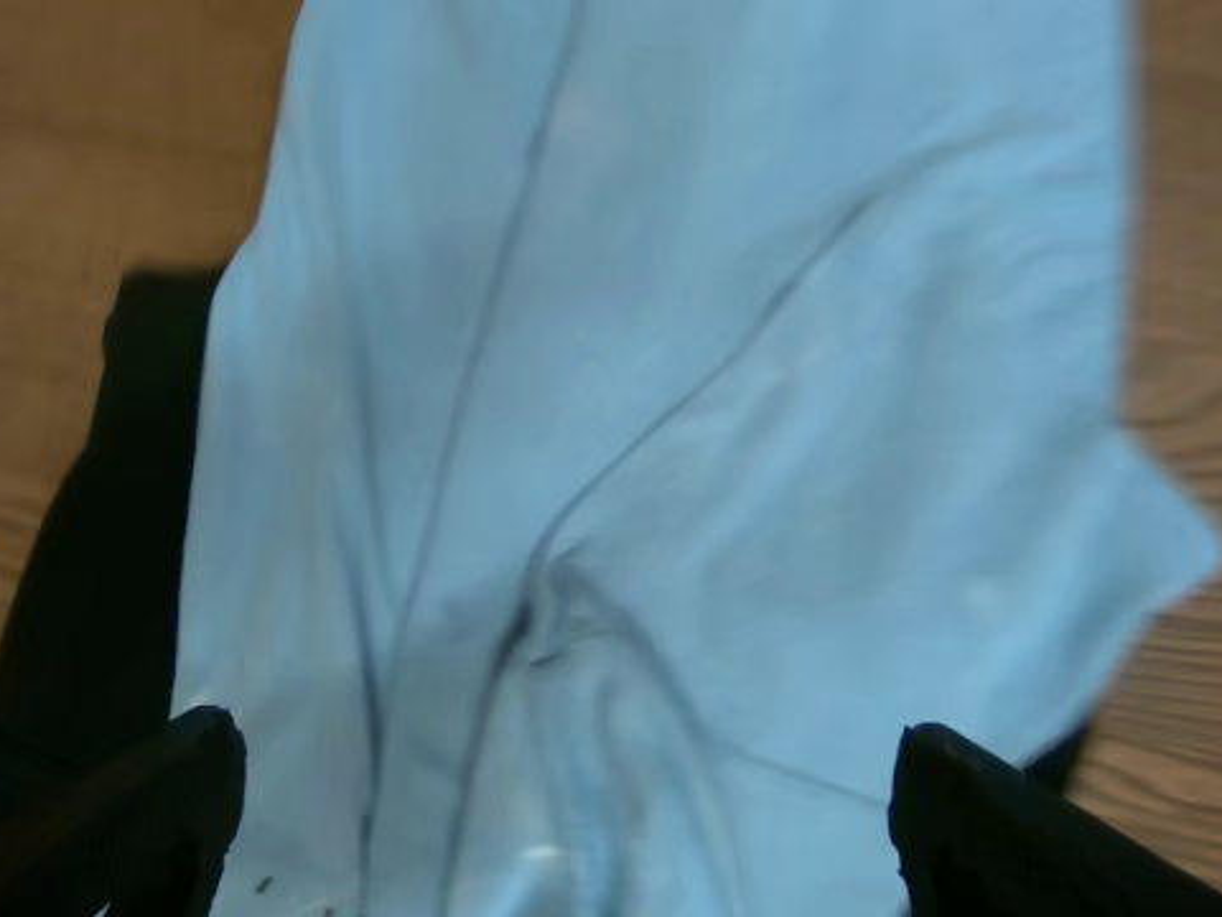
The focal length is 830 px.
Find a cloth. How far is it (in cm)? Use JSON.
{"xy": [681, 495], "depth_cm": 22.5}
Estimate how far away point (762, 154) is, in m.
0.234
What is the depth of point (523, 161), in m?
0.225
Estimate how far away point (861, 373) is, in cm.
23.4
